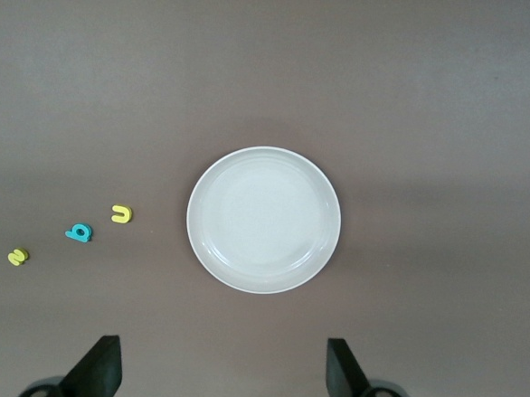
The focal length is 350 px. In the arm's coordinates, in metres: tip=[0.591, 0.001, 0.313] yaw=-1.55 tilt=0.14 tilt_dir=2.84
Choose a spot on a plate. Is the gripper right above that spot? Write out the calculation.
Plate: pixel (264, 210)
Going straight down, the gripper lands at: (250, 204)
Error right in the picture ~ 0.019 m
Error up in the picture ~ -0.008 m
Picture right, in the arm's axes = (cos(yaw), sin(yaw)) = (cos(-1.55), sin(-1.55)) = (0.021, -1.000)
Picture up, in the arm's axes = (-sin(yaw), cos(yaw)) = (1.000, 0.021)
Move = error right * picture right + error up * picture up = 0.019 * (0.021, -1.000) + (-0.008) * (1.000, 0.021) = (-0.008, -0.019) m
New position = tip + move = (0.591, 0.001) + (-0.008, -0.019) = (0.583, -0.018) m
Length of the move = sqrt((-0.008)**2 + (-0.019)**2) = 0.021 m
Lined up (within 0.02 m)? 0.021 >= 0.02, so no
